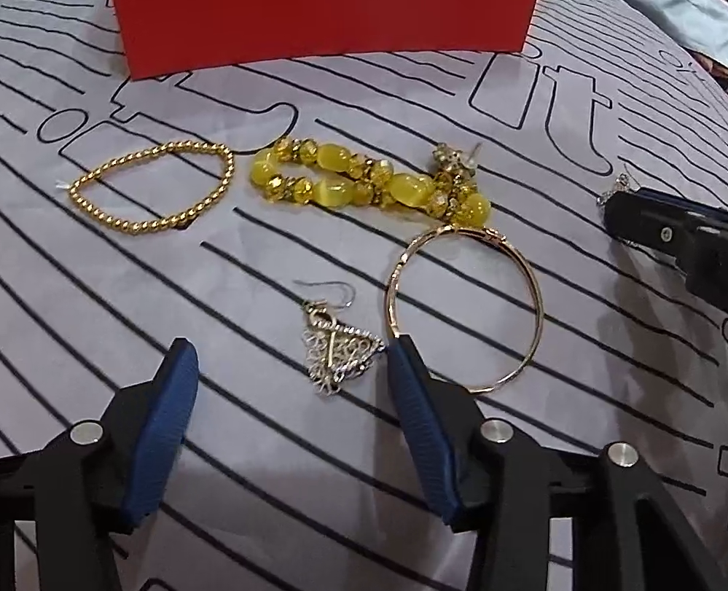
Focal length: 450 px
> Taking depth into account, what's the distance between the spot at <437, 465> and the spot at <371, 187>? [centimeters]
That's roughly 10.2 cm.
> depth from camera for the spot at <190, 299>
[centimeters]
Estimated at 13.1 cm.
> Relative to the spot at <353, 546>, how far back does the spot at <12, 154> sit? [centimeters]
4.2 cm behind.
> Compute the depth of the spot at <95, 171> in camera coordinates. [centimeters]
Approximately 14.4 cm.
